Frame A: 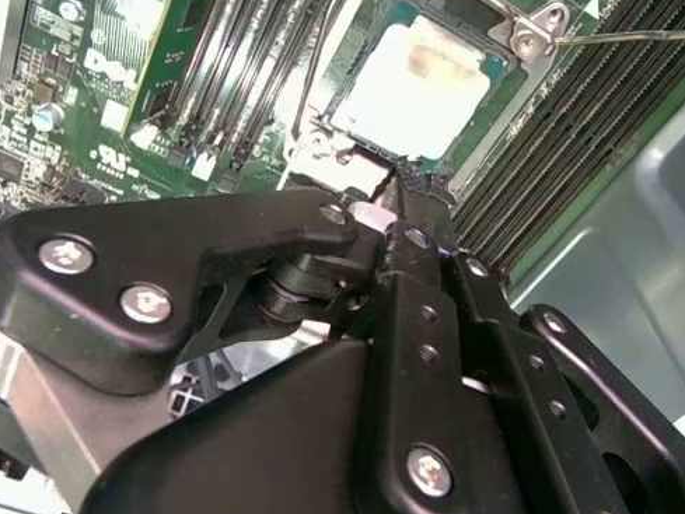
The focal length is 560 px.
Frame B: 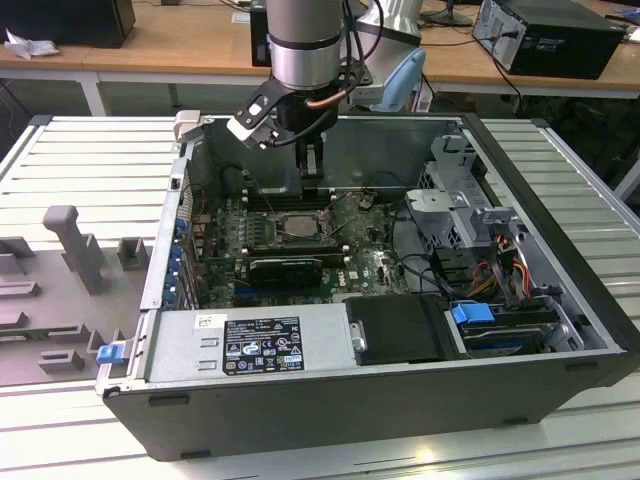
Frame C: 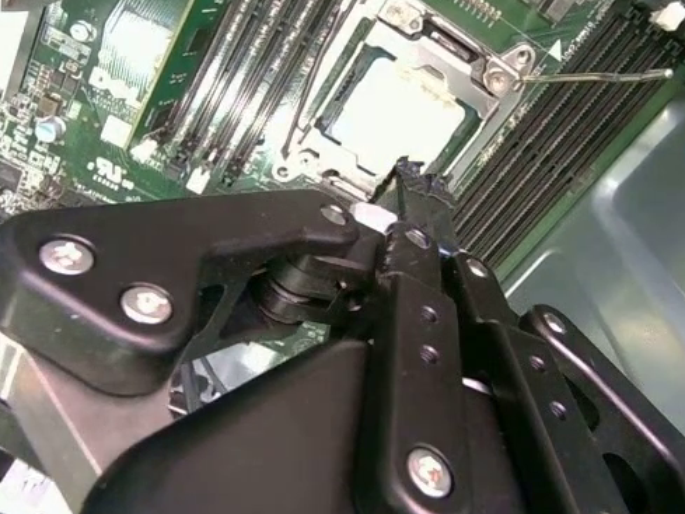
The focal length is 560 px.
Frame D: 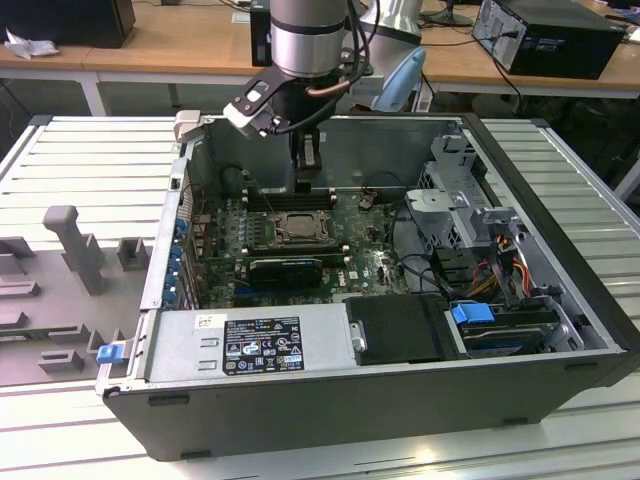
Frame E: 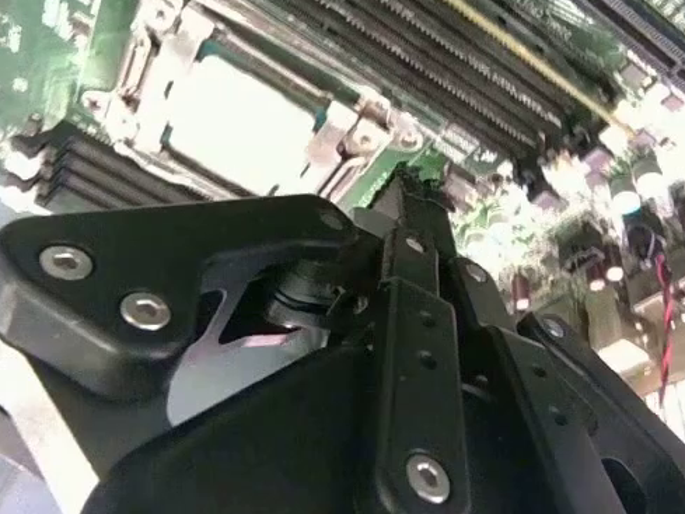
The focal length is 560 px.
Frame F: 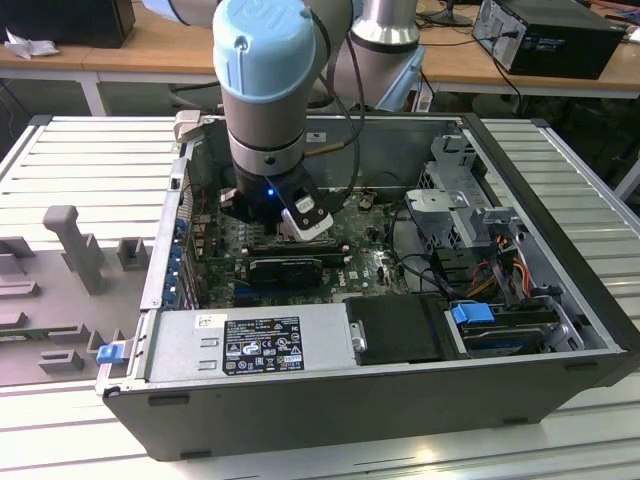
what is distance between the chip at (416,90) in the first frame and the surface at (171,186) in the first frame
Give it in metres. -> 0.111 meters.
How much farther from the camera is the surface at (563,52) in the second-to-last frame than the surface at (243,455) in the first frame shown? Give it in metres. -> 0.083 meters.
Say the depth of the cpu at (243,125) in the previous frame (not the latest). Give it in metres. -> 0.177 meters.
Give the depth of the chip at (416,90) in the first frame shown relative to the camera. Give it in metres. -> 0.197 meters.
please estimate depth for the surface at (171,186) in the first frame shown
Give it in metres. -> 0.238 meters.
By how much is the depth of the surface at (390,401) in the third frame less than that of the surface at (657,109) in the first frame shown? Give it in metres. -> 0.130 meters.
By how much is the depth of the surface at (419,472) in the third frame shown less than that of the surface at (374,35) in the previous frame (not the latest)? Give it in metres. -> 0.089 meters.
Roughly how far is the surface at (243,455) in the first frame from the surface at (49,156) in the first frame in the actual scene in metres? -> 0.213 meters.
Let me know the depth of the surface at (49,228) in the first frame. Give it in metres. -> 0.074 meters.
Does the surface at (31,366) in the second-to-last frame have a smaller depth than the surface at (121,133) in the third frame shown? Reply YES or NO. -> YES.
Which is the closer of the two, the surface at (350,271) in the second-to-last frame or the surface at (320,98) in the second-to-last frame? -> The surface at (350,271) in the second-to-last frame.
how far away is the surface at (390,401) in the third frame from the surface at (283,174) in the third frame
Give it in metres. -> 0.183 meters.
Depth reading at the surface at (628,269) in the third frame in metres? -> 0.202 meters.
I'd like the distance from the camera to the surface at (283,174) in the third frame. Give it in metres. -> 0.243 meters.
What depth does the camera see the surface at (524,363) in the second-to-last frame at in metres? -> 0.090 meters.
